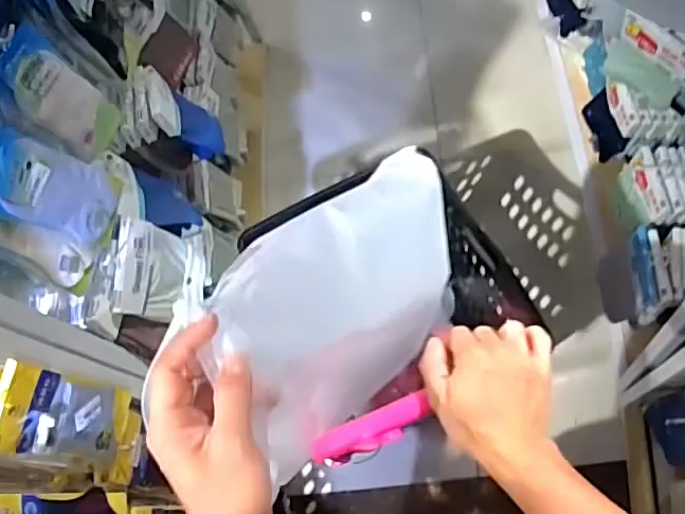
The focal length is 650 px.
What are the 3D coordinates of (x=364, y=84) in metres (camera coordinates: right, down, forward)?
(0.059, -0.572, 2.087)

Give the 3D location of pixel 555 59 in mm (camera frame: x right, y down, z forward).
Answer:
(615, -633, 1859)

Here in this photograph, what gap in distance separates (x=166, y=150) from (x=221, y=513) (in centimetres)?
86.6

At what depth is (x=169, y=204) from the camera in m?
1.08

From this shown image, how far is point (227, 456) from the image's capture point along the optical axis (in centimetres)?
35.0

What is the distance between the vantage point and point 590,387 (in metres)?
1.48

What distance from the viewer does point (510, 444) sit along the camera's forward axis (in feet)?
1.51

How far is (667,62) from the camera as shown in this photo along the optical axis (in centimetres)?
87.7

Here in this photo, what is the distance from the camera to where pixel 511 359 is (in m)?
0.51

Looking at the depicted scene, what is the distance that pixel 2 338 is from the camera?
62.9 centimetres

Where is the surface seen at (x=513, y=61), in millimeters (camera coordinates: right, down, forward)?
(514, -648, 1972)

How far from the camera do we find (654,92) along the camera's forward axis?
3.183 ft

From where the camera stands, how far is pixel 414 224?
24.06 inches
